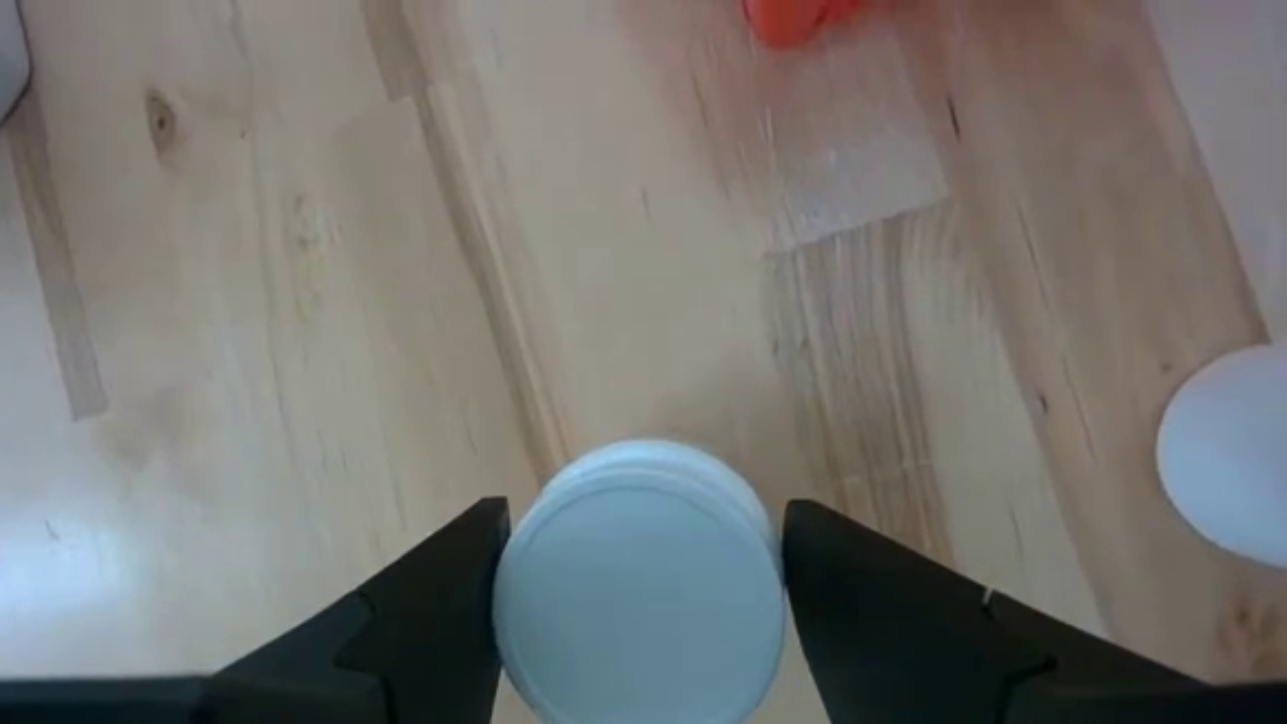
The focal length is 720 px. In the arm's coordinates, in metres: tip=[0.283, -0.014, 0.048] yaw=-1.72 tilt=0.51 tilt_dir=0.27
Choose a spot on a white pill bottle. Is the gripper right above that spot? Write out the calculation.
White pill bottle: at (639, 598)
Where the gripper would land: (650, 530)
Gap right in the image ≈ 0.002 m
Gap up in the image ≈ -0.007 m
Image right, in the arm's axes = (cos(yaw), sin(yaw)) = (cos(-1.72), sin(-1.72)) = (-0.149, -0.989)
Image up, in the arm's axes = (-sin(yaw), cos(yaw)) = (0.989, -0.149)
Move = gap right * image right + gap up * image up = 0.002 * (-0.149, -0.989) + (-0.007) * (0.989, -0.149) = (-0.007, -0.001) m
Goal = tip + move = (0.283, -0.014) + (-0.007, -0.001) = (0.276, -0.015) m
Distance to move = sqrt((-0.007)^2 + (-0.001)^2) = 0.007 m
Lined up (within 0.02 m)? 0.007 < 0.02, so yes
